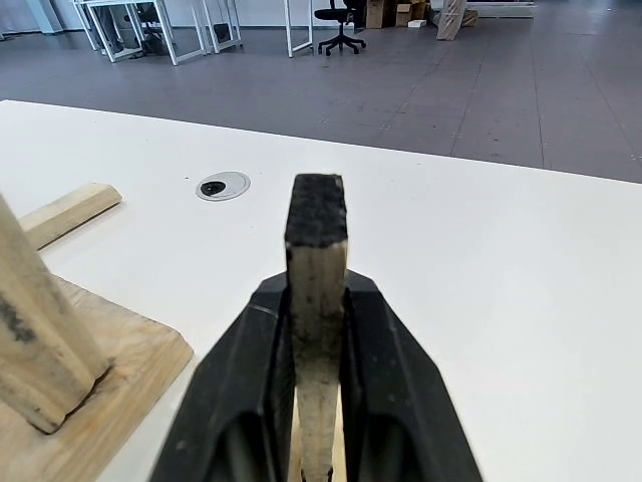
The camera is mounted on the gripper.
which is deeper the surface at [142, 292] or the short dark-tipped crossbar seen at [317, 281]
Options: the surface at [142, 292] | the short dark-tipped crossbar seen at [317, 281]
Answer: the surface at [142, 292]
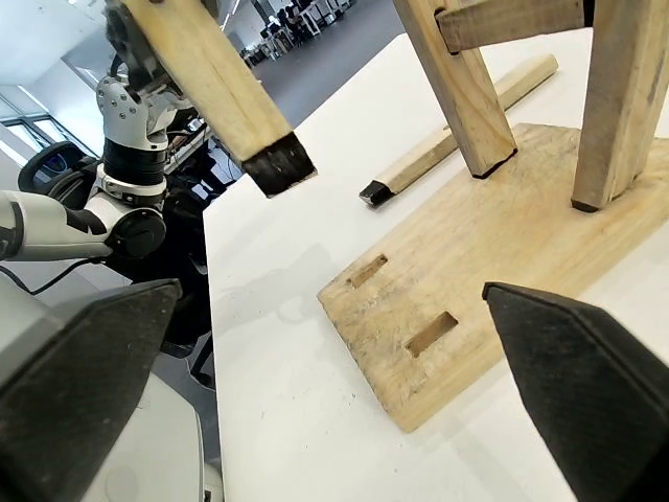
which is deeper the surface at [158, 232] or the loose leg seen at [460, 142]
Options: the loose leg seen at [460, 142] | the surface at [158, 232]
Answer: the surface at [158, 232]
